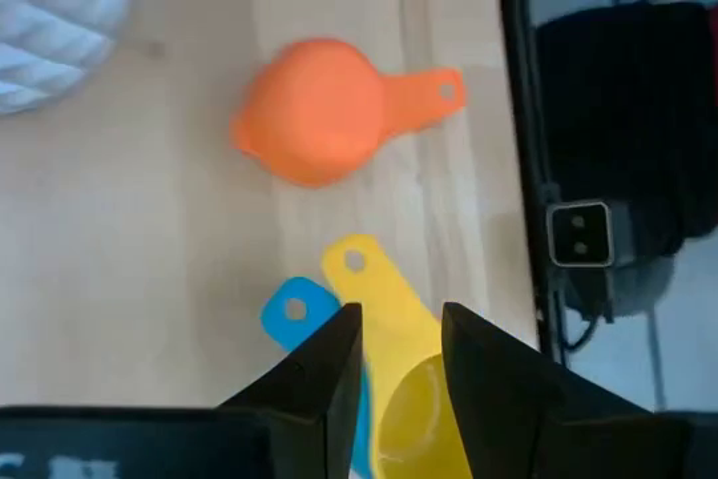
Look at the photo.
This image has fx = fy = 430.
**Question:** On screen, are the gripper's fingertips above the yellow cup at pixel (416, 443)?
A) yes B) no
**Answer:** A) yes

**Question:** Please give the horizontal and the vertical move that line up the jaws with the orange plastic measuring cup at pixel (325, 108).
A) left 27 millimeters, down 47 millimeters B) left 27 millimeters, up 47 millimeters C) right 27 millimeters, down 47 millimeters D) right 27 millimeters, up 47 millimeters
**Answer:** B) left 27 millimeters, up 47 millimeters

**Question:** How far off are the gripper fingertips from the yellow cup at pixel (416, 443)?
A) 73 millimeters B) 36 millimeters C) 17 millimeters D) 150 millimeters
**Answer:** D) 150 millimeters

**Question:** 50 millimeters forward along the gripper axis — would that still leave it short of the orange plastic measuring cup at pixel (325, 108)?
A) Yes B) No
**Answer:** A) Yes

